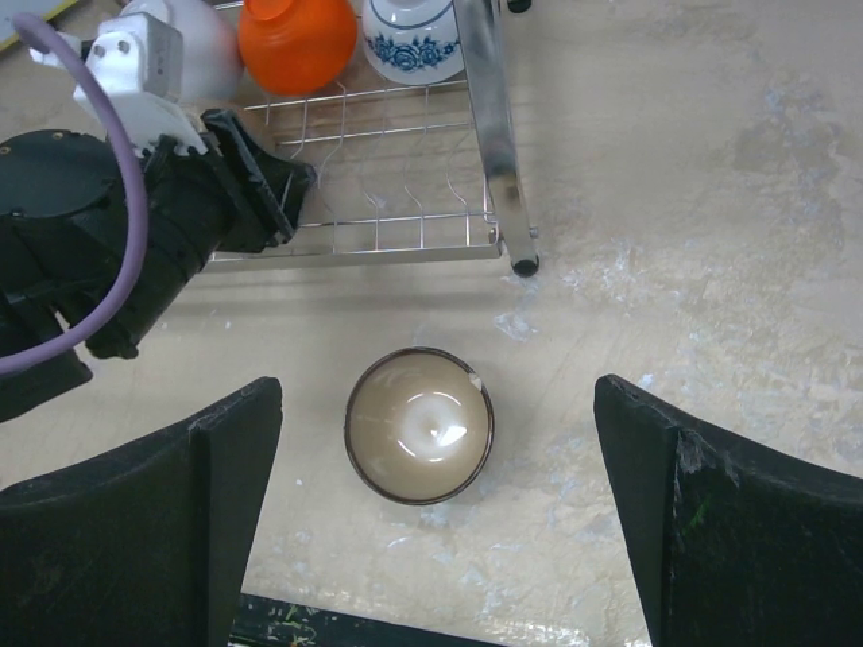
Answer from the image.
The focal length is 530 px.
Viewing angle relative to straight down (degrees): 19
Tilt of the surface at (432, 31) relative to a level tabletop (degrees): 45
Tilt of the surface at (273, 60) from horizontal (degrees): 59
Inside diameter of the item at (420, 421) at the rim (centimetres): 10.3
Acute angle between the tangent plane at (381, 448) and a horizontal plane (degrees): 73
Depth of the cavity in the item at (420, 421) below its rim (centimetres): 5.7
